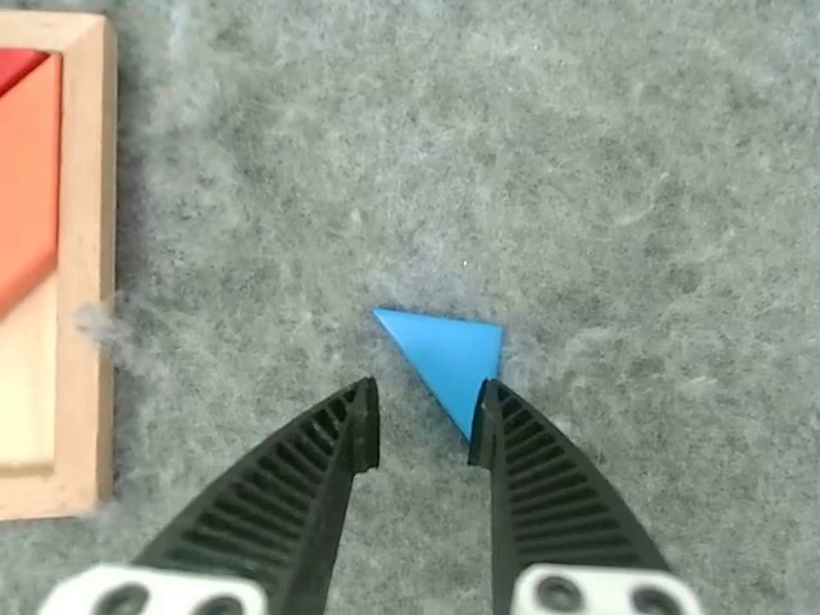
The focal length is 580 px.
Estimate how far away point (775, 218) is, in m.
0.175
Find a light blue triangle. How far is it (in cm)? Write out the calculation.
Location: (449, 349)
Edge pixels: (420, 376), (489, 324)
Span in pixels = sqrt((489 - 420)^2 + (376 - 324)^2) = 86 px
True span: about 2.2 cm
Distance = focal length * true span / span in pixels = 580 * 2.2 / 86 = 14.8 cm
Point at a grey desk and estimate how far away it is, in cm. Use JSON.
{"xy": [615, 154], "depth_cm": 17.0}
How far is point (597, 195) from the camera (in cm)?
16.8
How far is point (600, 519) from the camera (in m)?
0.090
